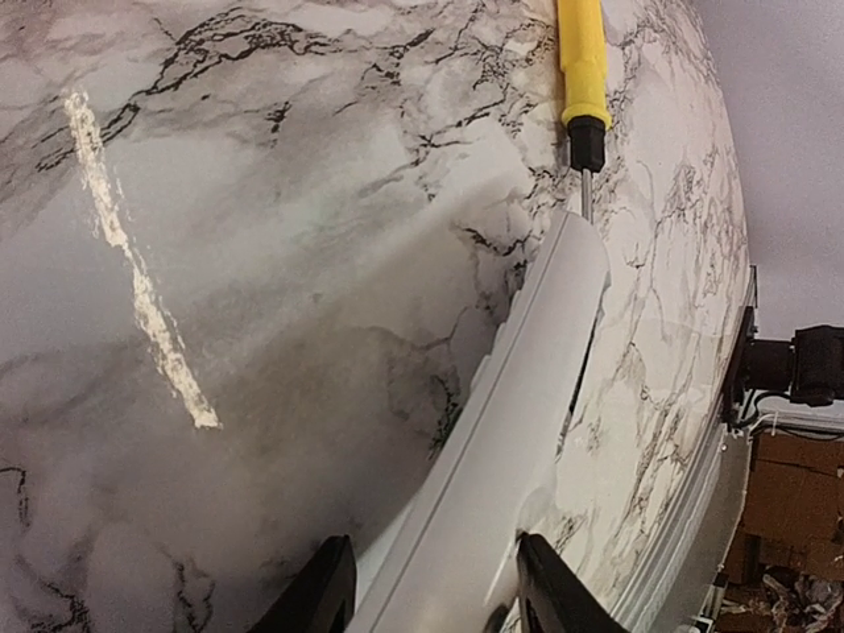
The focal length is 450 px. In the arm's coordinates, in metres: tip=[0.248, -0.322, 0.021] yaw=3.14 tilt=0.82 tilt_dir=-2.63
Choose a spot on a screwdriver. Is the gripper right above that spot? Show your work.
Screwdriver: pixel (587, 119)
Spot straight below the gripper: (389, 531)
Gap right in the picture ≈ 0.080 m
Gap up in the picture ≈ 0.123 m
Picture right, in the arm's axes = (cos(yaw), sin(yaw)) = (cos(3.14), sin(3.14)) = (-1.000, 0.002)
Picture up, in the arm's axes = (-sin(yaw), cos(yaw)) = (-0.002, -1.000)
Move = gap right × picture right + gap up × picture up = 0.080 × (-1.000, 0.002) + 0.123 × (-0.002, -1.000) = (-0.080, -0.123) m
Target = tip + move = (0.248, -0.322) + (-0.080, -0.123) = (0.168, -0.445) m
Distance to move = √((-0.080)² + (-0.123)²) = 0.147 m
Lined up (within 0.02 m)? 0.147 ≥ 0.02, so no
